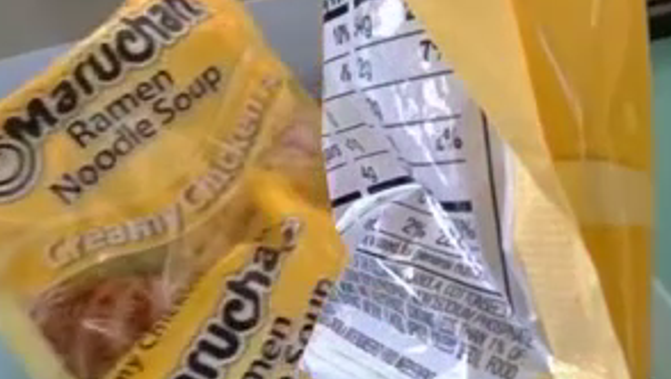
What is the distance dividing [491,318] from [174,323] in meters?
0.167

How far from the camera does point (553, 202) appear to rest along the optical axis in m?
0.071

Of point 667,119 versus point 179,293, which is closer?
point 179,293

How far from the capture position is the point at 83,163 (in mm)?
248

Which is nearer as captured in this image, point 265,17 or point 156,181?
point 156,181

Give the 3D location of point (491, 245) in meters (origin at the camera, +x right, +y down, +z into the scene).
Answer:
(0.016, 0.006, 0.075)

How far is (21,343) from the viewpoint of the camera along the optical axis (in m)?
0.238

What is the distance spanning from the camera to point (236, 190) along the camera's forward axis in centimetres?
26.3

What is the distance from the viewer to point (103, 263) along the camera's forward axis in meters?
0.245

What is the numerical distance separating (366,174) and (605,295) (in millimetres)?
35

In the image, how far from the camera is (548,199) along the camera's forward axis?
0.233 feet

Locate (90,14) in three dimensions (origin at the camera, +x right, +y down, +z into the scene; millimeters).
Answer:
(-591, -422, 1953)

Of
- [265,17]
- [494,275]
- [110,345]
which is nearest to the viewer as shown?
[494,275]

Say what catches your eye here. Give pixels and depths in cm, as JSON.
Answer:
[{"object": "yellow Maruchan packet", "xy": [494, 186], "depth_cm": 7.6}]

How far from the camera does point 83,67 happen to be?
245mm

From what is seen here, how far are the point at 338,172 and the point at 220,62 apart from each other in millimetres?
181

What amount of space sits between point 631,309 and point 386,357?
29 mm

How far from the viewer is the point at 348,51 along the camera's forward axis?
0.314 ft
